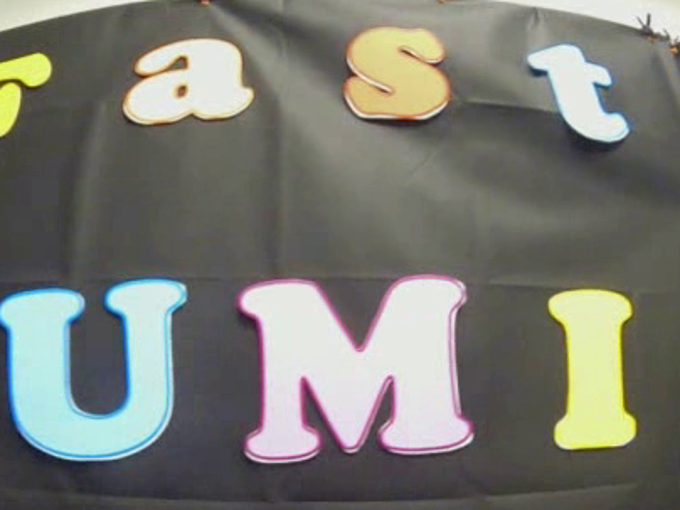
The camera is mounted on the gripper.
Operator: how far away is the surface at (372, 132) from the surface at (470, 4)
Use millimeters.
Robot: 477
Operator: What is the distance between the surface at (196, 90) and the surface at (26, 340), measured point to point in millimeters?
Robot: 595
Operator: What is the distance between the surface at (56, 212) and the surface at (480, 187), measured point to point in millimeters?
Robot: 729
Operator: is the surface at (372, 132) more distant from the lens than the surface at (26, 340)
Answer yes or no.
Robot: Yes.
